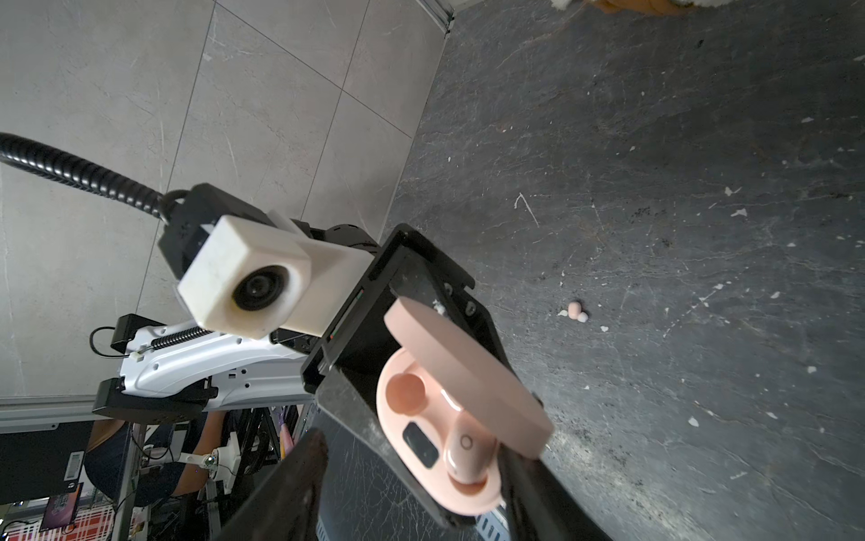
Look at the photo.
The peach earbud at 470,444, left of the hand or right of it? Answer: Right.
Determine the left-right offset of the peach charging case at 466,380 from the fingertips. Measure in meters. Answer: 0.015 m right.
